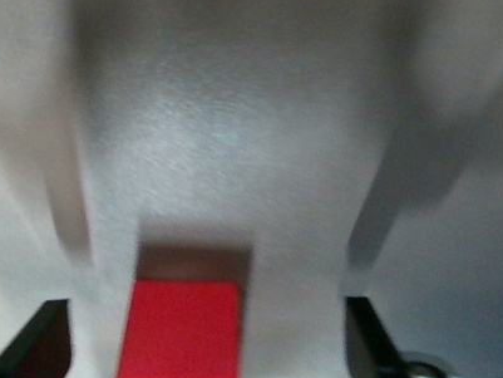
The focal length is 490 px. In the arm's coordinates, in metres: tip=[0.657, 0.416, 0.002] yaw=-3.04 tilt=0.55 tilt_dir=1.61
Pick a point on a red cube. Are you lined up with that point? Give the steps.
Red cube: pixel (178, 351)
Where the gripper would land: (208, 308)
Offset right in the image ≈ -0.007 m
Offset up in the image ≈ 0.008 m (measured parallel to the ground, though from here the point appears below the landing spot)
Image right, in the arm's axes = (cos(yaw), sin(yaw)) = (cos(-3.04), sin(-3.04)) = (-0.995, -0.101)
Image up, in the arm's axes = (-sin(yaw), cos(yaw)) = (0.101, -0.995)
Move = offset right × image right + offset up × image up = -0.007 × (-0.995, -0.101) + 0.008 × (0.101, -0.995) = (0.008, -0.007) m
New position = tip + move = (0.657, 0.416) + (0.008, -0.007) = (0.665, 0.409) m
Length of the move = √(0.008² + (-0.007)²) = 0.011 m
Lined up (within 0.02 m)? 0.011 < 0.02, so yes
